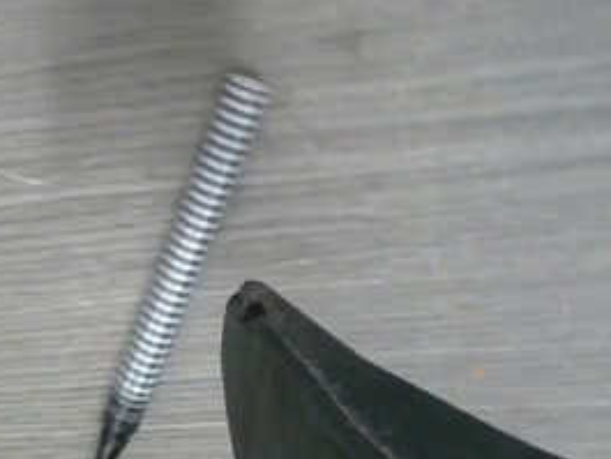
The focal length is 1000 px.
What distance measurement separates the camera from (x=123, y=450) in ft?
0.860

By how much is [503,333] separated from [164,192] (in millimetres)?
88

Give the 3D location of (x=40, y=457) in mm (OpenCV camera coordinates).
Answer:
(-70, 61, 261)

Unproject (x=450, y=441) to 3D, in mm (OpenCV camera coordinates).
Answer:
(12, 18, 90)

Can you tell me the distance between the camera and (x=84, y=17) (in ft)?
0.731

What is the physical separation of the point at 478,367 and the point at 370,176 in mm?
56

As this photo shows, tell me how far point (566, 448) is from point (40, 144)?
0.492 ft

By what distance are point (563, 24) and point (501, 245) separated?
52 mm

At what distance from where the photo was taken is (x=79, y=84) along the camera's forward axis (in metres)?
0.228

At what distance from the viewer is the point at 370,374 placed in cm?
11.0

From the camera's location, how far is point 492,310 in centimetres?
25.6

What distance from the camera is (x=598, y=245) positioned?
25.2cm

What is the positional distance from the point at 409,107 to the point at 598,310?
0.221 ft

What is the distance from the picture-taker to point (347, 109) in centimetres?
23.6

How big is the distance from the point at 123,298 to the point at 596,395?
0.383ft

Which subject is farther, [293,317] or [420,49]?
[420,49]

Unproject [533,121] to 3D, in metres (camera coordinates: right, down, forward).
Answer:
(0.049, -0.025, 0.241)

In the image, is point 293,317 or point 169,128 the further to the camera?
point 169,128

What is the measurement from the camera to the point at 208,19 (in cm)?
22.6

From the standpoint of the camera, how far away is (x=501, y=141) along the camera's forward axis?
0.242 m
